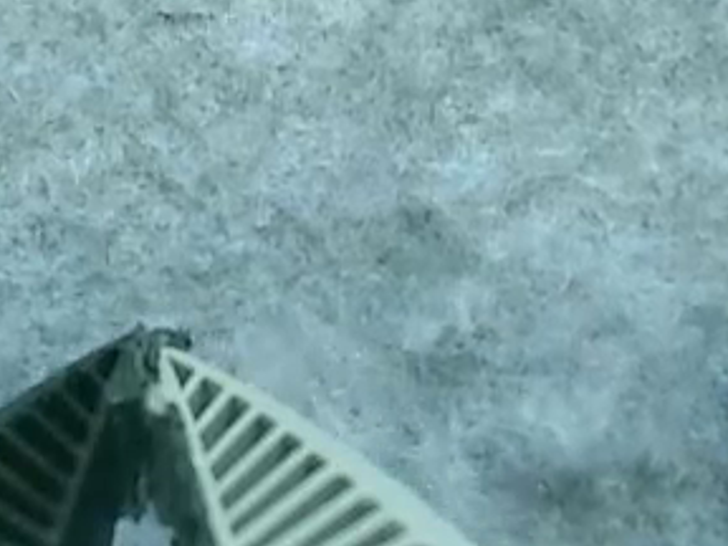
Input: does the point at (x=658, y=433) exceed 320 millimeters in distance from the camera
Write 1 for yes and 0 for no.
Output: 0
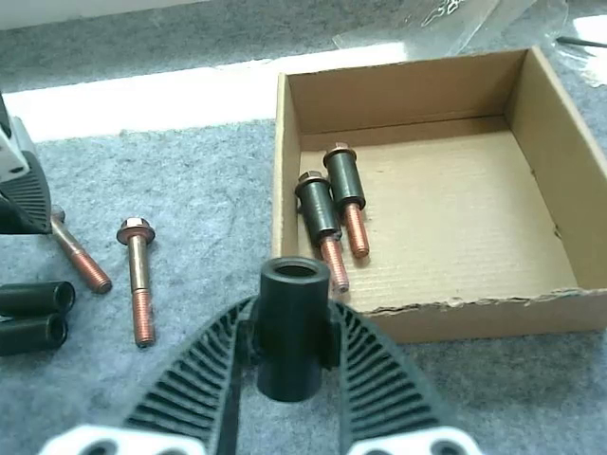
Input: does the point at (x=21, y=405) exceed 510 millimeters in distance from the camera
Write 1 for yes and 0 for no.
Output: 0
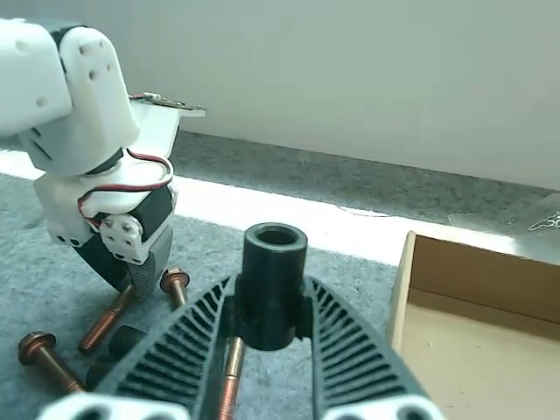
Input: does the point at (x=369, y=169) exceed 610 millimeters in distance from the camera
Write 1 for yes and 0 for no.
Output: 0
